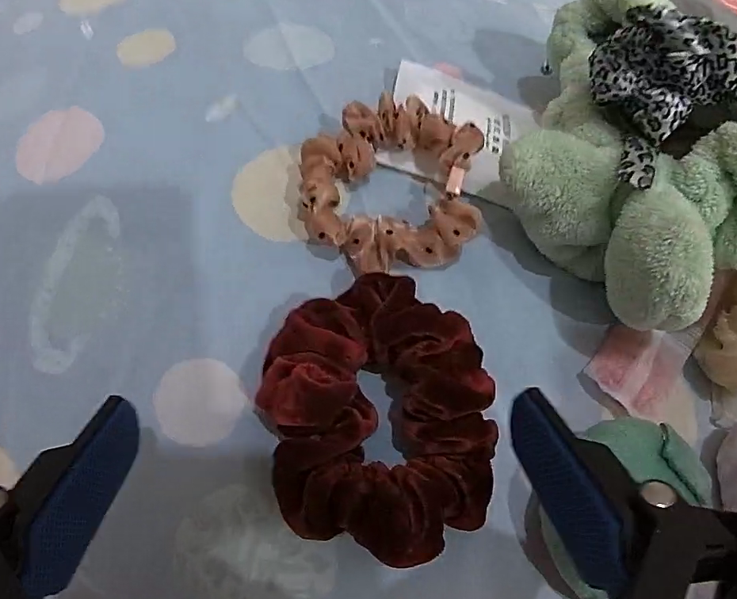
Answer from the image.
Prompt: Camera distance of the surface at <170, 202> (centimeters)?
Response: 18.1 cm

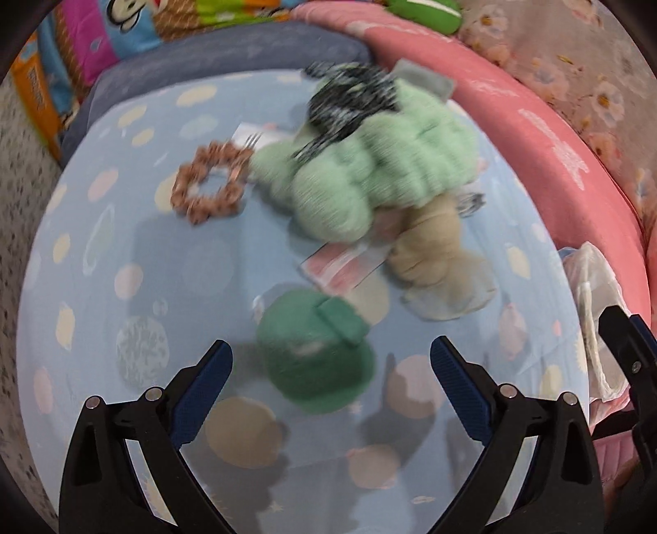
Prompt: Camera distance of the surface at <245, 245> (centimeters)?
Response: 17.8 cm

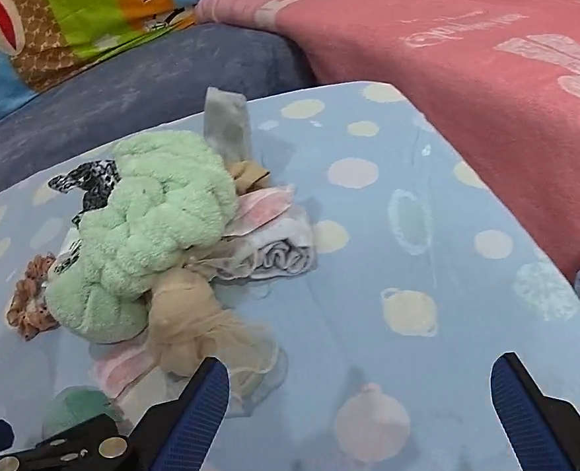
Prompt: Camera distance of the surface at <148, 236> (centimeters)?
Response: 22.2 cm

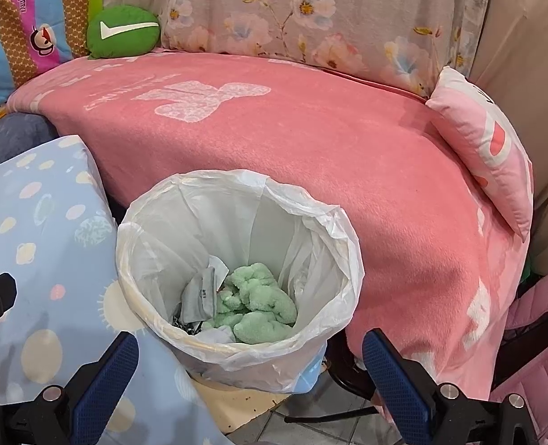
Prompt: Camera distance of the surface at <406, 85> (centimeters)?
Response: 76.2 cm

